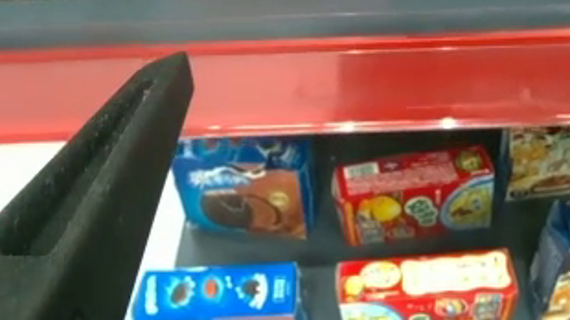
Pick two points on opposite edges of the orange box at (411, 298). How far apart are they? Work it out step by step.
Physical size ~ 14.6 cm
Edge pixels: (340, 305), (517, 289)
Apparent size = sqrt((517 - 340)**2 + (305 - 289)**2) = 178 px
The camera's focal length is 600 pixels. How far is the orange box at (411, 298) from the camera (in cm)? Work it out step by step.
Depth = focal length * physical size / apparent size = 600 * 14.6 / 178 = 49.2 cm
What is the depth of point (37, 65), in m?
0.229
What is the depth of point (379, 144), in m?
0.576
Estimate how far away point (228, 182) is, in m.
0.558
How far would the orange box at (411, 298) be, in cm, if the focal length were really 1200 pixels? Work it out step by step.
Depth = focal length * physical size / apparent size = 1200 * 14.6 / 178 = 98.4 cm
